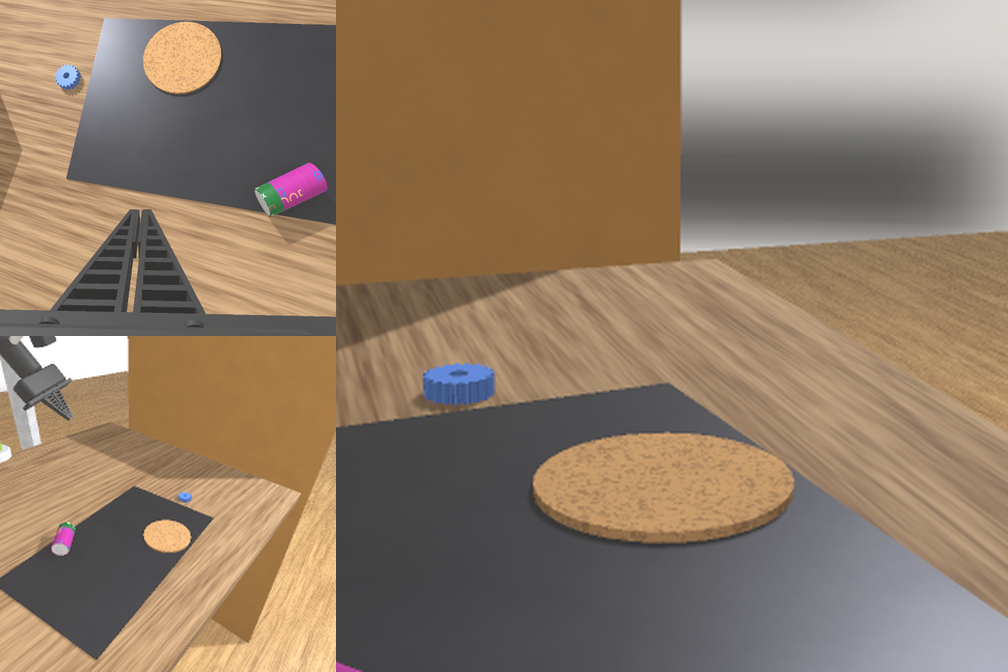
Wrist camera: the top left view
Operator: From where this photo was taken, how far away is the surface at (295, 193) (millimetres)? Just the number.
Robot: 293
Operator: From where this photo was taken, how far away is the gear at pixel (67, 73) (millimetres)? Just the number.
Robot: 393
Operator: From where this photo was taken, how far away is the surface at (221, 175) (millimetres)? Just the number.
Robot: 339
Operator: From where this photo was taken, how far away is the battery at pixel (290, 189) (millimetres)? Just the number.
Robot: 293
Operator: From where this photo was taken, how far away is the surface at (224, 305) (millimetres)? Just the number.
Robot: 313
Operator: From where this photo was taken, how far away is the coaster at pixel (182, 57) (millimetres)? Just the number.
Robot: 372
